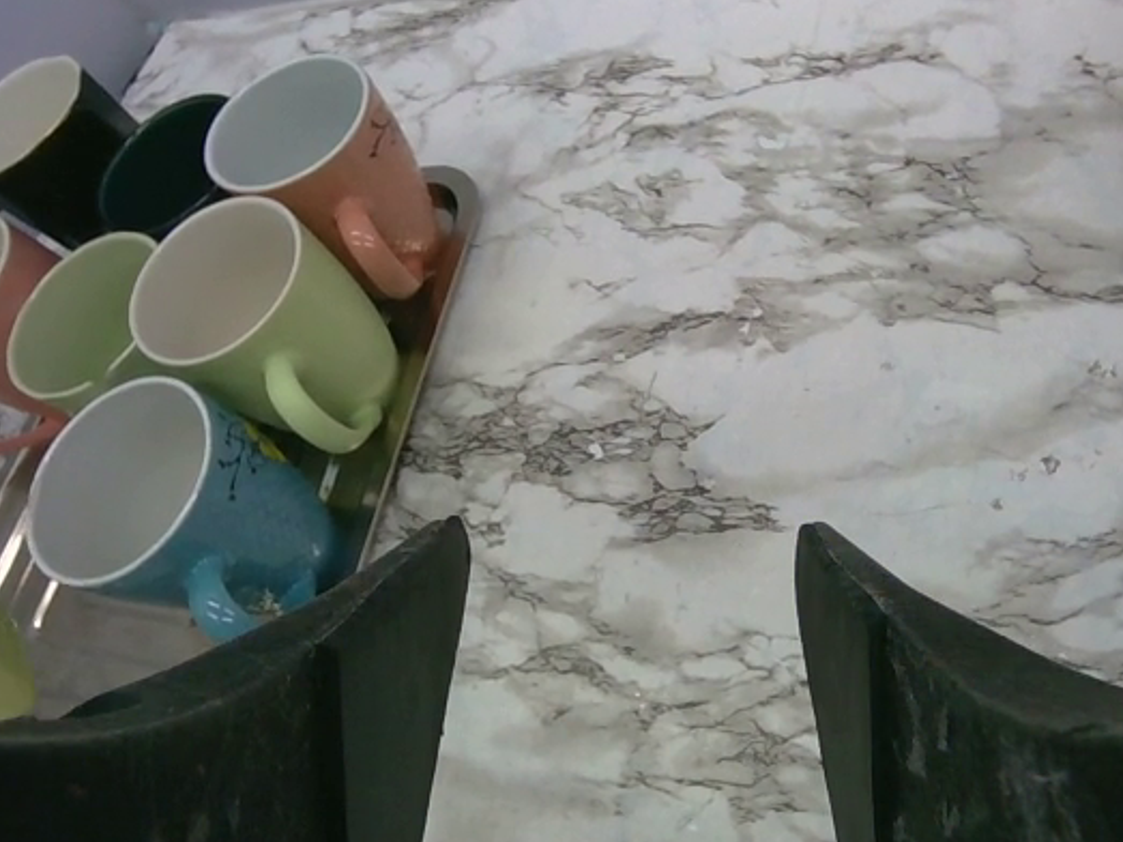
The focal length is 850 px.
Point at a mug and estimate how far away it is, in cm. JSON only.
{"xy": [215, 527], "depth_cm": 30.3}
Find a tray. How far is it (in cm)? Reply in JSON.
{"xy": [91, 645], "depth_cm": 41.2}
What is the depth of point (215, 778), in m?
0.067
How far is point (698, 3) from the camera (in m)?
0.482
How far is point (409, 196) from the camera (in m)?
0.402
